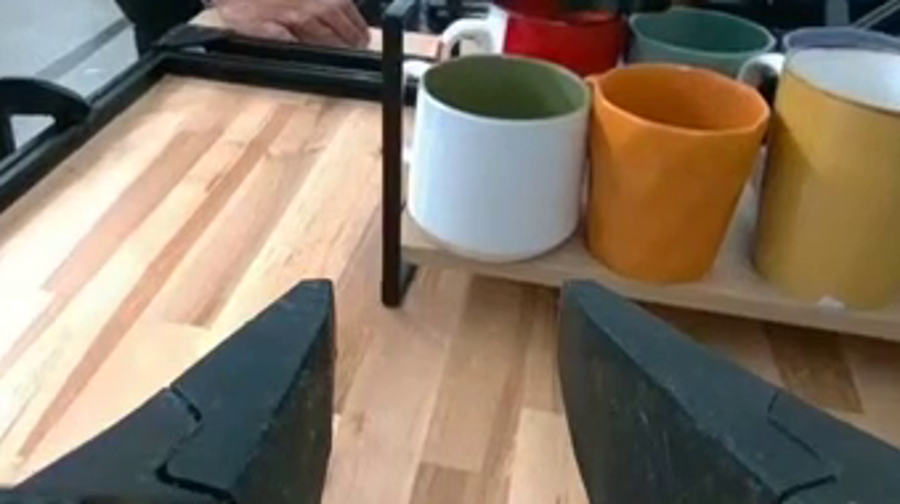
Input: Knock the yellow mug at pixel (880, 126) into the white mug at pixel (495, 152): which way does the white mug at pixel (495, 152) go on camera, left or right? Answer in JSON.
Output: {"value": "left"}
Input: Which side of the frame, left or right, would you cut away to lose the red mug at pixel (529, 27) while keeping the yellow mug at pixel (880, 126)? Answer in JSON.
Output: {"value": "left"}
Input: If this photo were mirrored by mistake, on which side of the orange mug at pixel (683, 160) would the red mug at pixel (529, 27) appear, right or left? Answer in JSON.
Output: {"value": "right"}
Input: If you rotated this photo by 180 degrees, would the white mug at pixel (495, 152) be the lower of the two, compared with the red mug at pixel (529, 27)? Answer in JSON.
Output: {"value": "no"}
